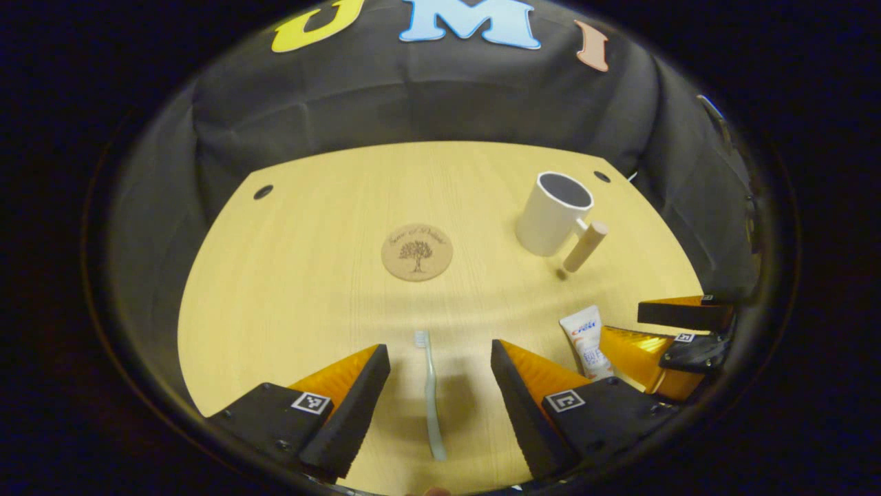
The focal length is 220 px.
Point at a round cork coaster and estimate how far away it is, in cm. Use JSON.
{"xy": [417, 246], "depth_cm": 29.5}
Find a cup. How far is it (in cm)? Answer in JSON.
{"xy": [558, 209], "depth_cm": 22.0}
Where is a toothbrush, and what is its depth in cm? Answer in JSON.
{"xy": [423, 342], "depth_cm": 21.7}
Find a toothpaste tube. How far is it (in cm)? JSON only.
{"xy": [582, 324], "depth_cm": 20.7}
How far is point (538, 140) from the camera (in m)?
0.610
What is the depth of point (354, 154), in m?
0.489
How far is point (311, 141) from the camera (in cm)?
54.8
